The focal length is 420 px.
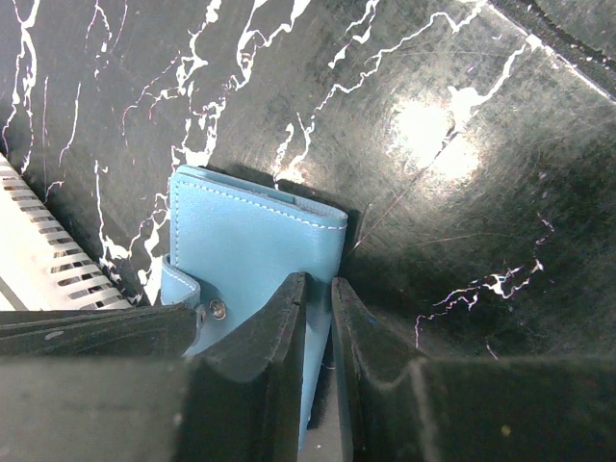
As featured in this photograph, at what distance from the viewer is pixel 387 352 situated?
7.9 centimetres

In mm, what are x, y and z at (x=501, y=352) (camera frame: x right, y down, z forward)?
(60, 38, 125)

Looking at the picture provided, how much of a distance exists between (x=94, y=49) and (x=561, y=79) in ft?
0.65

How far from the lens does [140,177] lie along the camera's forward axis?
0.663 feet

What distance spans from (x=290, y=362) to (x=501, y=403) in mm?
62

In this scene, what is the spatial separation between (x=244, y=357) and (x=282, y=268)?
2.96 inches

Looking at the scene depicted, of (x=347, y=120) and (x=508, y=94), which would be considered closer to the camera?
(x=508, y=94)

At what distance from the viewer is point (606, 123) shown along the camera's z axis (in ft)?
0.33

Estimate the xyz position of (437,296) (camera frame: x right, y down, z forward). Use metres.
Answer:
(0.042, 0.021, 0.133)

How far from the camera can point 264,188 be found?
15.5cm

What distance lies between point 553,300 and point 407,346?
5.9 cm

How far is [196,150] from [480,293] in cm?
12.5

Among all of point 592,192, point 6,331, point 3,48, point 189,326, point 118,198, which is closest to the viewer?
point 592,192

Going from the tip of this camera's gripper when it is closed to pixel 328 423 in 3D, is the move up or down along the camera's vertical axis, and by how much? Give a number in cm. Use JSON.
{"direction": "down", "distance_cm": 6.1}

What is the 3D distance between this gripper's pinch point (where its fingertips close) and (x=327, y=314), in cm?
1.1

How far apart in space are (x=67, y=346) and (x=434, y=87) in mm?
131

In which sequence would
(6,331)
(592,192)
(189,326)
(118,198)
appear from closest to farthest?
(592,192) → (6,331) → (189,326) → (118,198)

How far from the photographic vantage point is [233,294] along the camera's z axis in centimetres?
16.6

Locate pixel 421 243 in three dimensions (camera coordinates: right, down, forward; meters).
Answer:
(0.036, 0.004, 0.132)

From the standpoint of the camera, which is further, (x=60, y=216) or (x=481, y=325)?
(x=60, y=216)

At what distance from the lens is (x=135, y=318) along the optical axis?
0.459ft

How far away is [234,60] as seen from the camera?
15.7 cm

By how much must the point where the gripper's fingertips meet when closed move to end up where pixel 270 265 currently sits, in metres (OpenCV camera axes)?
(-0.017, -0.007, 0.005)

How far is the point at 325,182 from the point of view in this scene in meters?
0.15

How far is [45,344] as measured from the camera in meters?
0.12

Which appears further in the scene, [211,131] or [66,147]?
[66,147]

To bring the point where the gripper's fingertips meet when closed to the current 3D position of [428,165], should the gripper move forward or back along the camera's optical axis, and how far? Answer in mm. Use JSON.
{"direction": "back", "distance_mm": 24}
